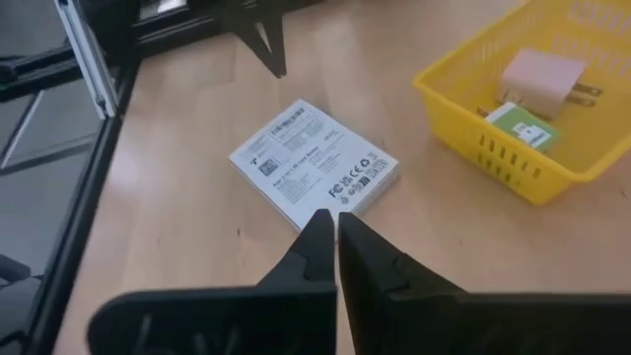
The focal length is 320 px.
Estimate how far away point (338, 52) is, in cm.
33.7
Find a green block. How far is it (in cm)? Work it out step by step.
Pixel: (523, 122)
Opposite edges: (496, 109), (549, 141)
Size in the image = √((549 − 496)² + (141 − 109)²) = 62 px
Physical size ≈ 3.6 cm
Depth = focal length × physical size / size in the image = 320 × 3.6 / 62 = 18.6 cm
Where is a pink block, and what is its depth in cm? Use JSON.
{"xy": [541, 77], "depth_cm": 22.1}
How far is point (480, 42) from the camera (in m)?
0.224
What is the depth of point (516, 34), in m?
0.239
